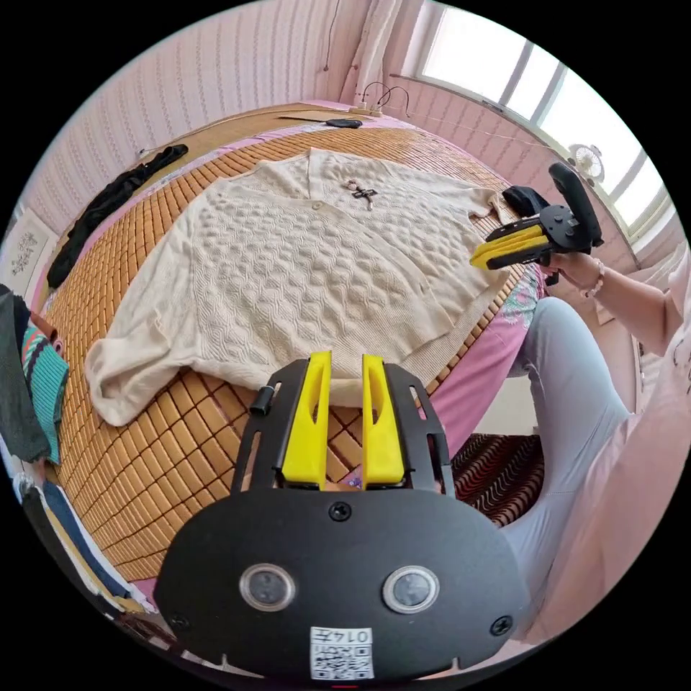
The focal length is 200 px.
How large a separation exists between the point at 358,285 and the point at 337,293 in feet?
0.10

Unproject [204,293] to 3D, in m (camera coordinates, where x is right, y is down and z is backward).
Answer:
(-0.208, -0.086, -0.244)

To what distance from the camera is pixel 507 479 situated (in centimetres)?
31.3

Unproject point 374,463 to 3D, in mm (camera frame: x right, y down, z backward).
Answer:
(9, 39, -65)

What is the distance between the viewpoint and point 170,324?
224 millimetres

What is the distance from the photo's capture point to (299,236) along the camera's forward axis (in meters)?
0.30

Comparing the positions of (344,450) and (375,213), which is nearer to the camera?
(344,450)

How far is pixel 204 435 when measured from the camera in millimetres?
198

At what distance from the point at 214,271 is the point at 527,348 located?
0.66 meters

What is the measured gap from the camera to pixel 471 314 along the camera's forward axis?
291mm

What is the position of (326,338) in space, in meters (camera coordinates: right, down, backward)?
(-0.026, -0.017, -0.247)

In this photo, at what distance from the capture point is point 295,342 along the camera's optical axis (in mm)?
239

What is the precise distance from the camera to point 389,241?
0.31m

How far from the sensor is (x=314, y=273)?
27.3 centimetres

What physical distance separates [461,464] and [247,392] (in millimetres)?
587

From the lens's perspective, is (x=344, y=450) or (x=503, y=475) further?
(x=503, y=475)

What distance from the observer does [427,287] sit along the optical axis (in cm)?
28.8

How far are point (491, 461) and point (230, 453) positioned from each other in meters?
0.57

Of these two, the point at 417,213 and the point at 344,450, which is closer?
the point at 344,450

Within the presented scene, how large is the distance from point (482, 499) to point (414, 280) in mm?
472

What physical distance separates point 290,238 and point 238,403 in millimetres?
261
